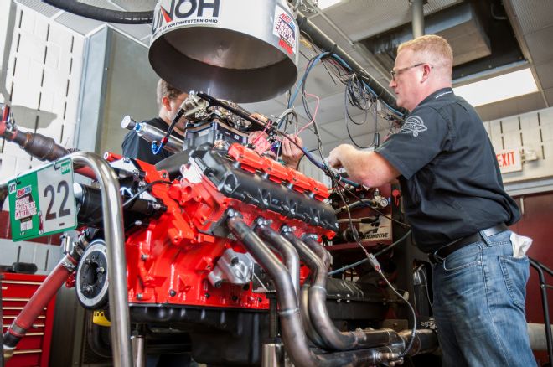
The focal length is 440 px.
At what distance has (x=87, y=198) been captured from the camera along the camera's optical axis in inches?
48.5

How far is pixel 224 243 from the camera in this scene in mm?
1549

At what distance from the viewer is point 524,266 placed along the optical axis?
170cm

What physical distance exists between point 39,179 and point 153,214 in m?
0.38

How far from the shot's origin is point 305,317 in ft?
4.81

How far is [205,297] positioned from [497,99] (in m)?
5.69

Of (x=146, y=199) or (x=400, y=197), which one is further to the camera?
(x=400, y=197)

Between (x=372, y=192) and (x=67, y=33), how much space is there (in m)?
3.43

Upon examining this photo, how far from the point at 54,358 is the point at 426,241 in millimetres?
3121

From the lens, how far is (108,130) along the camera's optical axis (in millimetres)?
4008

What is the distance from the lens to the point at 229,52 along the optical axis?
1.84 meters

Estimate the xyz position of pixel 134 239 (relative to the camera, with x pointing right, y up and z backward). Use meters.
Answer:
(-0.46, -0.18, -1.43)

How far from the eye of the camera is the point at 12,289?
3000 millimetres

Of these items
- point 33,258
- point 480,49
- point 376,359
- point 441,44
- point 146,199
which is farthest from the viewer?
point 480,49

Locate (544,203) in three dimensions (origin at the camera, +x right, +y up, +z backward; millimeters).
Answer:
(3558, -262, -5820)

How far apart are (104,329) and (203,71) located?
45.3 inches

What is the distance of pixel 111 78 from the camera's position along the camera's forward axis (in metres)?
4.14

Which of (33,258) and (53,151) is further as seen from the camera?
(33,258)

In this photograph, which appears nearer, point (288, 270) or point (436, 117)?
point (288, 270)

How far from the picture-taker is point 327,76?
544 centimetres

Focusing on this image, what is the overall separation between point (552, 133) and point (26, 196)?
21.4ft

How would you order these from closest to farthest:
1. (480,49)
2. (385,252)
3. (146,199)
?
1. (146,199)
2. (385,252)
3. (480,49)

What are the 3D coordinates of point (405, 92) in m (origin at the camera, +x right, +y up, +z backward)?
(0.61, 0.43, -2.07)
